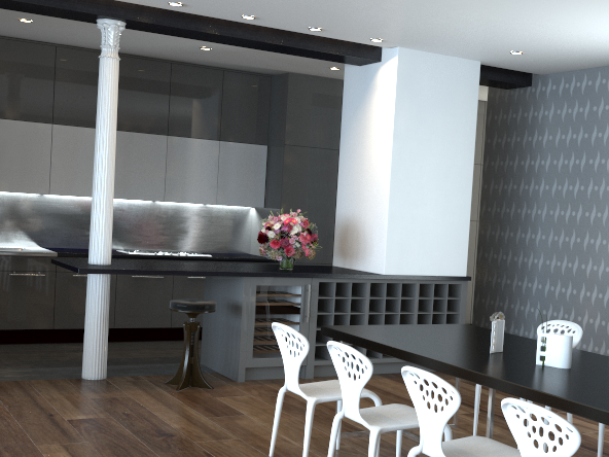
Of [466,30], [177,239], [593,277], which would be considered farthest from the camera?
[177,239]

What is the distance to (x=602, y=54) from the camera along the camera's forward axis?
25.6ft

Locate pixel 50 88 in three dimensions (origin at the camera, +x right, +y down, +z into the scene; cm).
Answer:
(-255, -141, 953)

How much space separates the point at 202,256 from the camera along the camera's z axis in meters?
9.91

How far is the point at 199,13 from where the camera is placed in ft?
24.5

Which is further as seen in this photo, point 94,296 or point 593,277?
point 593,277

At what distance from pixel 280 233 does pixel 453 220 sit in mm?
1721

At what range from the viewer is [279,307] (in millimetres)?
7866

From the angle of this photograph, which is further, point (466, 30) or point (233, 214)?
point (233, 214)

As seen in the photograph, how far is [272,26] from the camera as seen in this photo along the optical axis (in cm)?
775

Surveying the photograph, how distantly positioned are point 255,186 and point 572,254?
3.76 m

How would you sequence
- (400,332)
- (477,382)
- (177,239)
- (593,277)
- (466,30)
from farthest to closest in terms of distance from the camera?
(177,239) > (593,277) > (466,30) > (400,332) > (477,382)

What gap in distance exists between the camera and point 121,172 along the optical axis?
389 inches

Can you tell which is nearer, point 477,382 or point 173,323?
point 477,382

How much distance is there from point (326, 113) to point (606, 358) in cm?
588

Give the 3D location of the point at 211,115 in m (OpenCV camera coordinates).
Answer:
(-1.02, -1.25, 10.30)

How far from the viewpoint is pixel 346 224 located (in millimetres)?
8936

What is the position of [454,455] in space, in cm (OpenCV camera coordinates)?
(67, 102, 403)

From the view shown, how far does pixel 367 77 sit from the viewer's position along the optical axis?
28.5 ft

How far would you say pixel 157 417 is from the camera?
6346 mm

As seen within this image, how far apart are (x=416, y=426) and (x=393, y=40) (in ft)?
14.1

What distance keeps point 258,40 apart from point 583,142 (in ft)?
10.6

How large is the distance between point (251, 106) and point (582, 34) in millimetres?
4430
